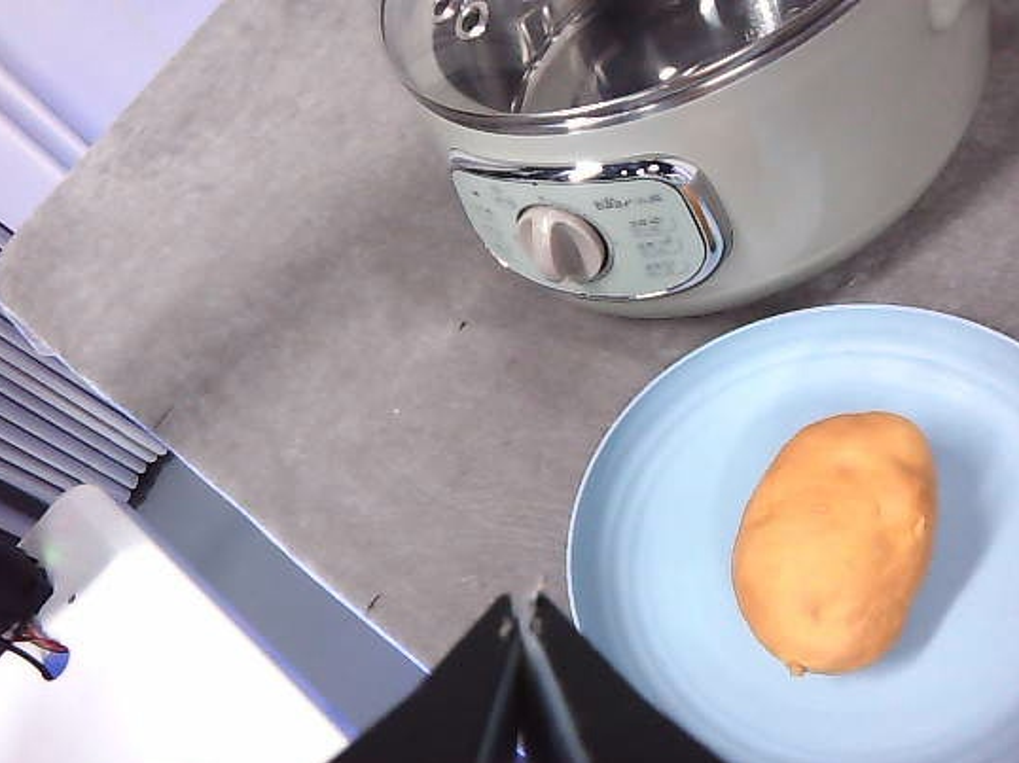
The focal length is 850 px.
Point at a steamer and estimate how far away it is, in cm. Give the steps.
Pixel: (849, 169)
Opposite edges: (447, 159), (947, 159)
Size in pixels = 947 − 447 = 500 px
Actual size ≈ 20.5 cm
Distance from the camera = focal length × actual size ÷ size in pixels = 850 × 20.5 ÷ 500 = 34.9 cm
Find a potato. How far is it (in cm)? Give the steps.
Pixel: (836, 542)
Opposite edges: (791, 672), (879, 410)
Size in pixels = √((879 − 791)² + (672 − 410)²) = 276 px
Actual size ≈ 9.5 cm
Distance from the camera = focal length × actual size ÷ size in pixels = 850 × 9.5 ÷ 276 = 29.3 cm
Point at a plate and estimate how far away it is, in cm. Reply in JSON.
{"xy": [661, 551], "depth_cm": 35.5}
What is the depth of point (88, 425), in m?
1.516
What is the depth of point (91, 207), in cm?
69.4
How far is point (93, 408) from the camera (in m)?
1.511
